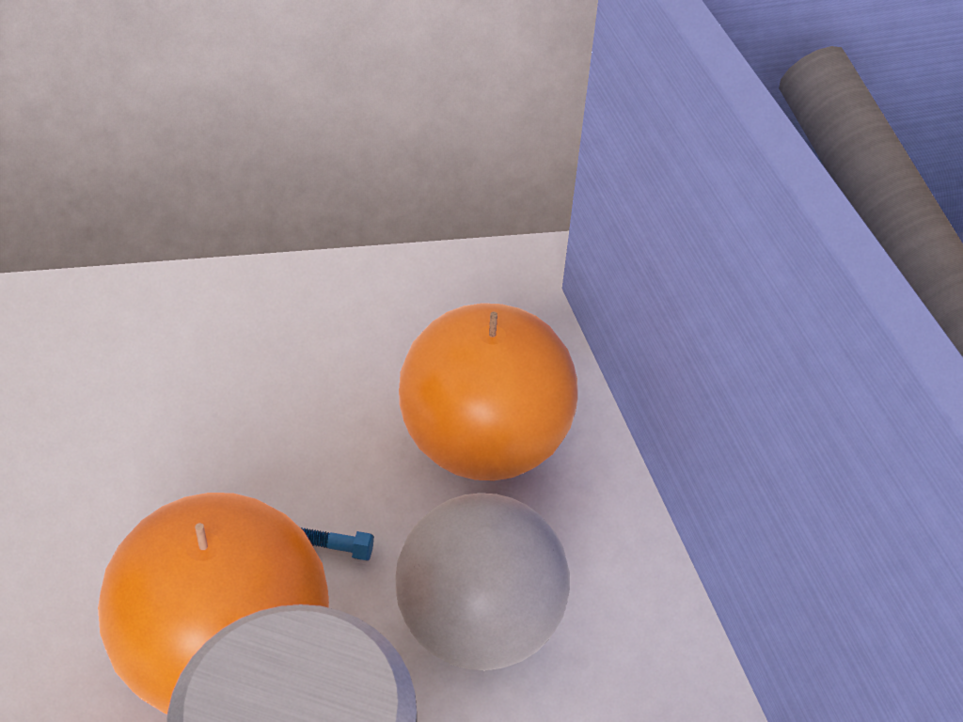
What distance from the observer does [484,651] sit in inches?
15.58

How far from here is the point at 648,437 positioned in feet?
1.576

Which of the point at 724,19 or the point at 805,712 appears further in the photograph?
the point at 724,19

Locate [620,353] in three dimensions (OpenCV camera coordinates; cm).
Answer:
(5.3, -0.3, 49.4)

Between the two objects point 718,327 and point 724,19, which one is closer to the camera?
point 718,327

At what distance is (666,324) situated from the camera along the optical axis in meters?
0.442

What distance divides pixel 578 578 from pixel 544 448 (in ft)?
0.156

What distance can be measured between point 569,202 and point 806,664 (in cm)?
53.1

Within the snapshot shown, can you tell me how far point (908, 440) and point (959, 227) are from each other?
309 millimetres

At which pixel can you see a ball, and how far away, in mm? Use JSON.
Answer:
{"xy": [482, 581], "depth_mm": 390}

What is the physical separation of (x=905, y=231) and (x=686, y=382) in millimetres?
85

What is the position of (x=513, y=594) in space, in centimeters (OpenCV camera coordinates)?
(1.0, 7.1, 39.1)

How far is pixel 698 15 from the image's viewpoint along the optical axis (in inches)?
15.38

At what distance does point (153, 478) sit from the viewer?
0.474 metres

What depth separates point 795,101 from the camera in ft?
1.425

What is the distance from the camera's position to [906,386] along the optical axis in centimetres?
30.1

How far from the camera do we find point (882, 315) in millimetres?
307

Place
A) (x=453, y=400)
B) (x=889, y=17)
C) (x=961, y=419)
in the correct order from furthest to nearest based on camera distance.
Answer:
(x=889, y=17), (x=453, y=400), (x=961, y=419)
